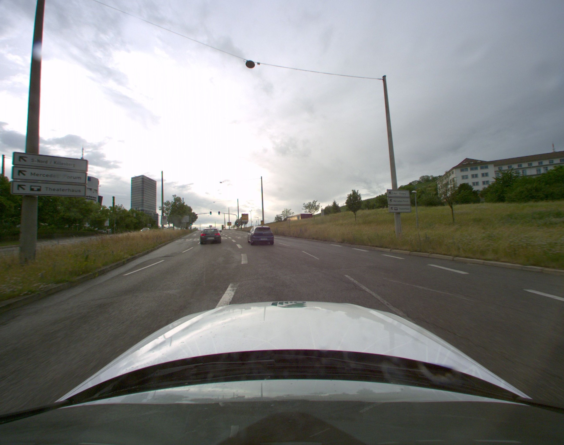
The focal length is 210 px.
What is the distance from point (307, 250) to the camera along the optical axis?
1181 centimetres

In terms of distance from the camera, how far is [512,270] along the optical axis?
6.65 meters

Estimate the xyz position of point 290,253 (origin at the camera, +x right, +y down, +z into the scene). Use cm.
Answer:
(23, 159, 1063)

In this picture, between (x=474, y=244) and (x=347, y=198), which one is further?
(x=347, y=198)

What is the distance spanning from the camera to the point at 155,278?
6468 mm

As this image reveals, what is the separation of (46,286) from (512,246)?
49.1 ft

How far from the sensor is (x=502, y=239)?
860 centimetres

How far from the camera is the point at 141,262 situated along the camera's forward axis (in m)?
9.88

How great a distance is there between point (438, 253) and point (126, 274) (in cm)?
1270

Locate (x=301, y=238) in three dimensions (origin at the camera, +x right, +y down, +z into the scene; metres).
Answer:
(1.67, 1.80, 22.57)

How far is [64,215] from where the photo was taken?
42.5m

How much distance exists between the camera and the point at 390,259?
8.69 m

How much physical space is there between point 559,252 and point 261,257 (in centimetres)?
1033

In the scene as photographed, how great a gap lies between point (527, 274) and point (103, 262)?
14.2m

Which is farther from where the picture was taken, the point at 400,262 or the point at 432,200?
the point at 432,200

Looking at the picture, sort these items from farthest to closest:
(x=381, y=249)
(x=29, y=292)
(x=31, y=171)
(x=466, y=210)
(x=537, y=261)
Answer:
1. (x=466, y=210)
2. (x=381, y=249)
3. (x=31, y=171)
4. (x=537, y=261)
5. (x=29, y=292)

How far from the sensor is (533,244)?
7980 millimetres

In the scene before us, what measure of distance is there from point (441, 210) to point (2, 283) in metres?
41.0

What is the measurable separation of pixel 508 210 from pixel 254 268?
28630 millimetres

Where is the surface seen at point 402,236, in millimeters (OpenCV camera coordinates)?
(7068, 904, 12811)

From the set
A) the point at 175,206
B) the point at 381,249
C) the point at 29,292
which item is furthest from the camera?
the point at 175,206

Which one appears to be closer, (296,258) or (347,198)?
(296,258)

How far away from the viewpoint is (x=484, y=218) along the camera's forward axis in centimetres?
2093
